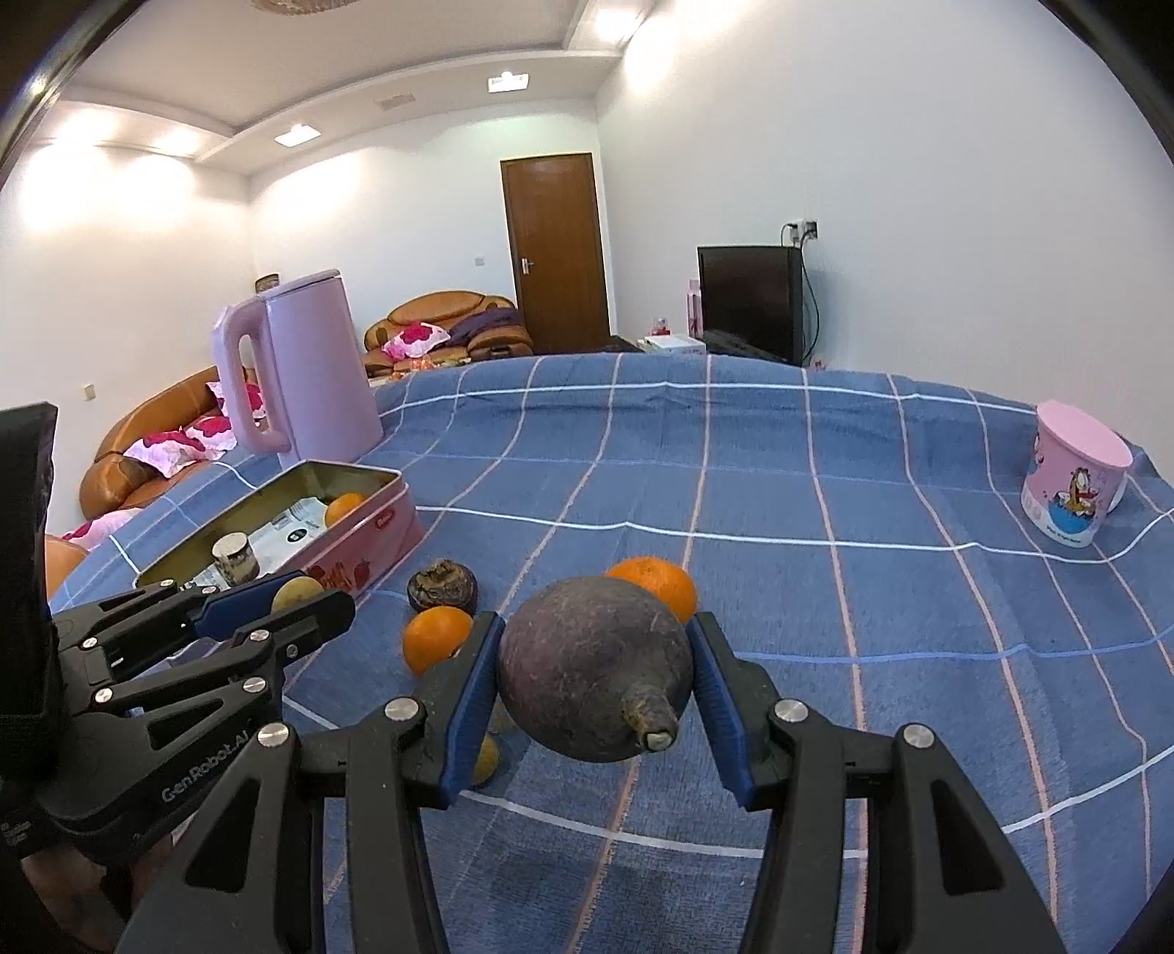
* **true width of the large dark purple round fruit:** 4.4 centimeters
* **distance from camera to the large dark purple round fruit:** 9.0 centimeters
